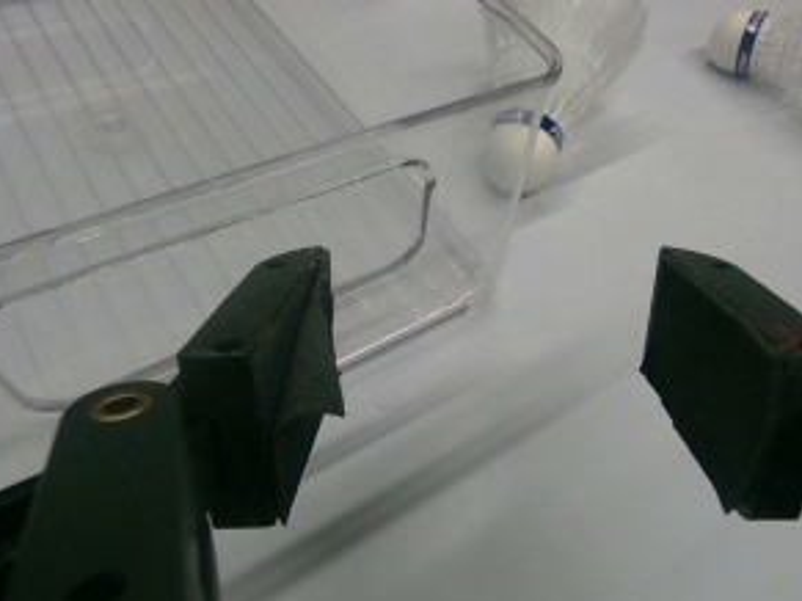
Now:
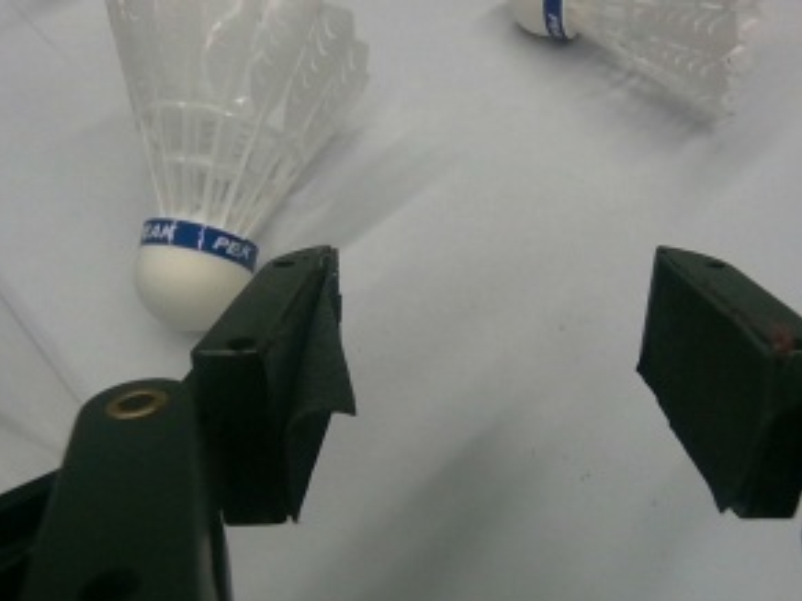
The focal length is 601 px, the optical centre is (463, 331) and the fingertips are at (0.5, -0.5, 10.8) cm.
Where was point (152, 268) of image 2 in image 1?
[501, 141]
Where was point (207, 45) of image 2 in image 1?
[575, 7]
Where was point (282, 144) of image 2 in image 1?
[594, 82]
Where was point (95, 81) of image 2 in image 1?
[418, 46]
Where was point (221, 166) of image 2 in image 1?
[564, 82]
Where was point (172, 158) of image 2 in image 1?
[531, 72]
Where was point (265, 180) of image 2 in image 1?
[581, 100]
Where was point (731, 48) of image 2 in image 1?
out of view
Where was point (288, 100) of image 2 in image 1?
[606, 54]
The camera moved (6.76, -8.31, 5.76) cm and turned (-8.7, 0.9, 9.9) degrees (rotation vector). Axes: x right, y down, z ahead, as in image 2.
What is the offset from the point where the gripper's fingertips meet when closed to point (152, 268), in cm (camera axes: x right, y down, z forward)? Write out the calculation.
Match in image 1: (501, 141)
Lens distortion: small
Without the rotation = (501, 141) rotated by (8.7, -0.9, -9.9) degrees = (450, 32)
Shift in x = 450 - 152 = 298 px
Pixels from centre = 450 - 463 = -13 px
Depth = (focal length * move right - pixels from centre * move ahead) / shift = (601 * 6.76 - (-13) * 5.76) / 298 = (4062.76 - (-74.88)) / 298 = 4137.64 / 298 = 13.9 cm
Right of the camera = (x - centre x) * depth / focal length = (152 - 463) * 13.9 / 601 = -7.2 cm
Down from the camera = (y - centre y) * depth / focal length = (268 - 331) * 13.9 / 601 = -1.5 cm
From the fingertips = (right, down, depth) - fingertips = (-7.2, -1.5, 13.9) - (0.5, -0.5, 10.8) = (-7.7, -1.0, 3.1) cm
If I closed now, would that point be between the fingertips? no
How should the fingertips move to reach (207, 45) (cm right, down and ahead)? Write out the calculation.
Match in image 1: (575, 7)
Lens distortion: small
Without the rotation = (575, 7) rotated by (8.7, -0.9, -9.9) degrees = (505, -137)
Shift in x = 505 - 207 = 298 px
Pixels from centre = 505 - 463 = 42 px
Depth = (focal length * move right - pixels from centre * move ahead) / shift = (601 * 6.76 - 42 * 5.76) / 298 = (4062.76 - 241.92) / 298 = 3820.84 / 298 = 12.8 cm
Right of the camera = (x - centre x) * depth / focal length = (207 - 463) * 12.8 / 601 = -5.5 cm
Down from the camera = (y - centre y) * depth / focal length = (45 - 331) * 12.8 / 601 = -6.1 cm
From the fingertips = (right, down, depth) - fingertips = (-5.5, -6.1, 12.8) - (0.5, -0.5, 10.8) = (-6.0, -5.6, 2.0) cm
If I closed now, would that point be between the fingertips? no
